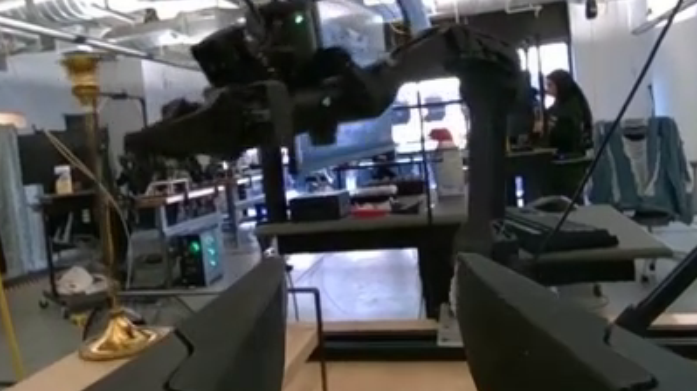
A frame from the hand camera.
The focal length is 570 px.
Of point column 53, row 192 and point column 561, row 322, which sits deeper in the scene?
point column 53, row 192
Is point column 502, row 274 farther from the camera than point column 35, row 301, or is it the other way around?
point column 35, row 301
How far away does point column 673, row 185 sit from the point where this was shot?
12.5 ft
What is the depth value of point column 676, row 88?
16.4 ft
Is the gap between the camera and point column 659, row 175 smaller than 26 ft?
yes
Determine the distance from point column 502, row 274 to point column 53, row 192.
15.2 ft
